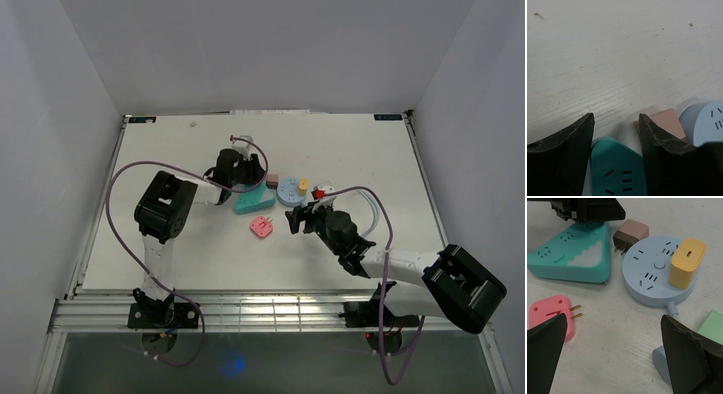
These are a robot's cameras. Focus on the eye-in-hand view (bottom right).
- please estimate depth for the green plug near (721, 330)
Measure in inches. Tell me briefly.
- Close to 7.9 inches.
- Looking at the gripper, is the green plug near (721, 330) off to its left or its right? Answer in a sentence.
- Pretty sure it's right.
